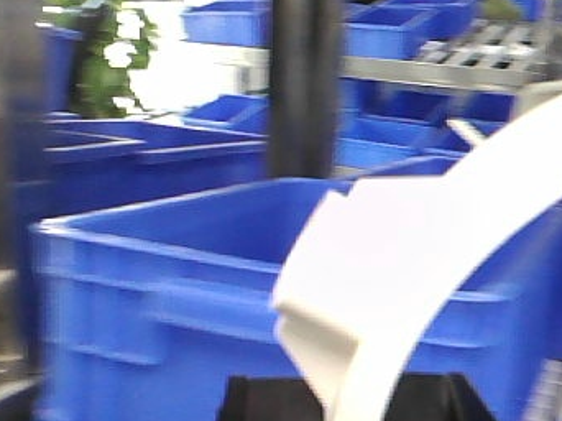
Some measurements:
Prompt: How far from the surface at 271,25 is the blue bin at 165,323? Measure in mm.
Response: They're about 621 mm apart.

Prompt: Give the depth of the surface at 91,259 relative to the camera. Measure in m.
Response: 0.53 m, roughly.

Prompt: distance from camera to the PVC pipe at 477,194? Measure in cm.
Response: Approximately 10 cm.

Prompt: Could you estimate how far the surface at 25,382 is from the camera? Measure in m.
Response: 0.70 m or so.

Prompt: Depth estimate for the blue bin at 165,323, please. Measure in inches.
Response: Looks like 20 in.

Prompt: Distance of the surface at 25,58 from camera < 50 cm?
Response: no

